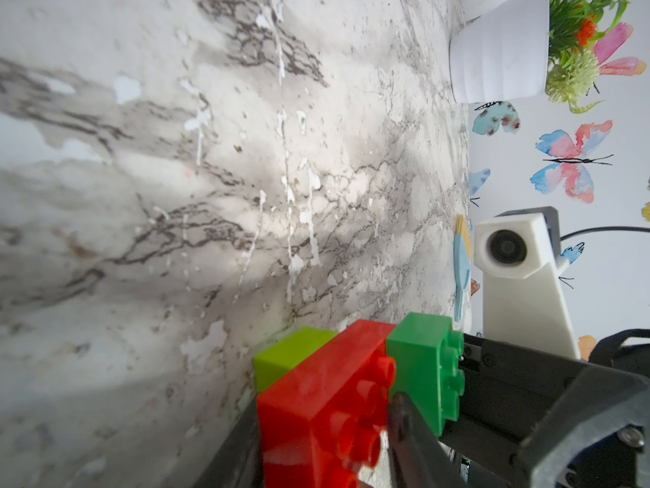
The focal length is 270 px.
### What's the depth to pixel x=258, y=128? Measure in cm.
Roughly 9.8 centimeters

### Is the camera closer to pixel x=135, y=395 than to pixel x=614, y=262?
Yes

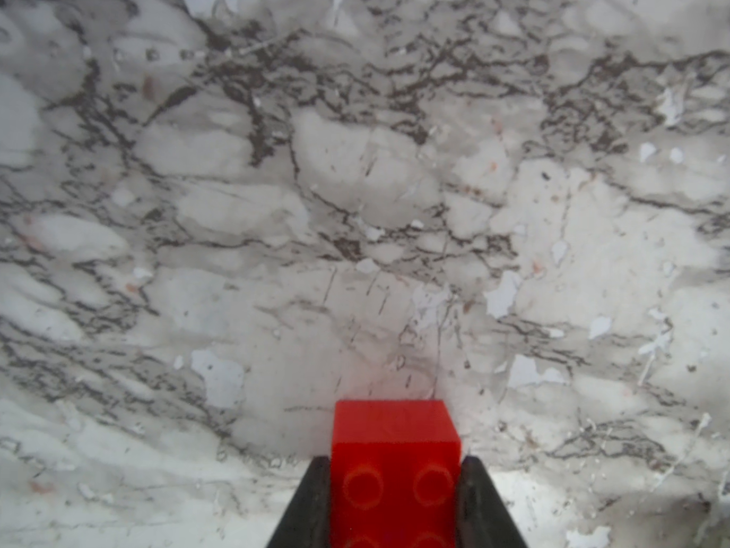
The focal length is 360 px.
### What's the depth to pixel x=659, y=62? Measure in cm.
Roughly 9.0 centimeters

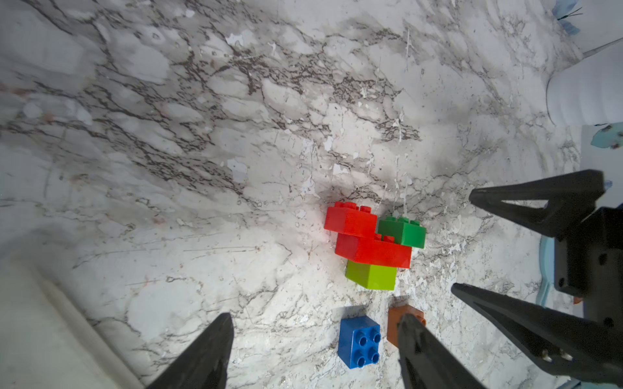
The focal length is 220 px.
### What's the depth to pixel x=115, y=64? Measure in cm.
Roughly 13.0 centimeters

